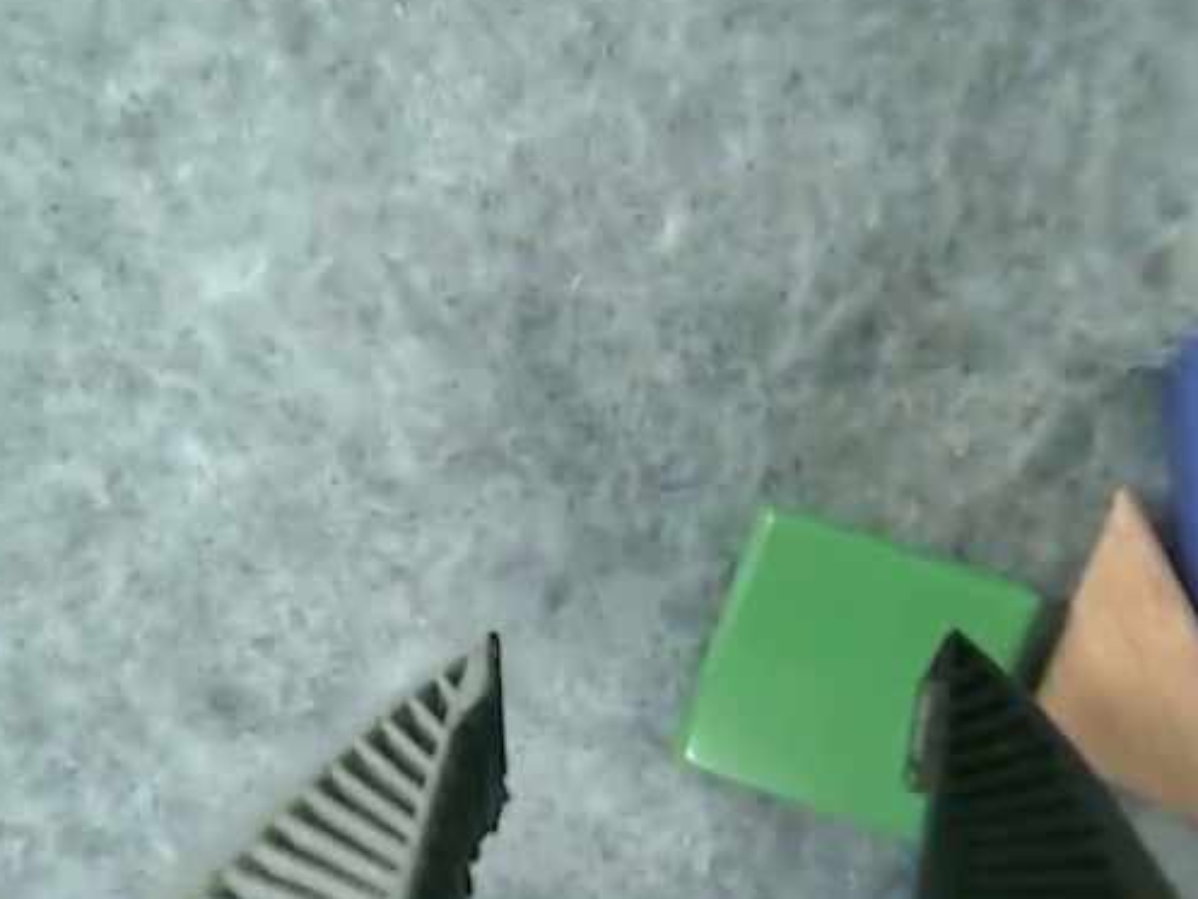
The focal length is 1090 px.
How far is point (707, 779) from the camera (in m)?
0.135
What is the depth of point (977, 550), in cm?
12.9
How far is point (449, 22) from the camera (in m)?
0.119
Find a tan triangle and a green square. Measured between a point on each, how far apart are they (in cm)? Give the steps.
Tan triangle: pixel (1134, 685), depth ≈ 11.9 cm
Green square: pixel (840, 615), depth ≈ 12.1 cm
Difference across the image ≈ 3.2 cm
Depth difference = 12.1 - 11.9 = 0.2 cm
Total distance = sqrt(difference across the image^2 + depth difference^2) = sqrt(3.2^2 + 0.2^2) = 3.2 cm
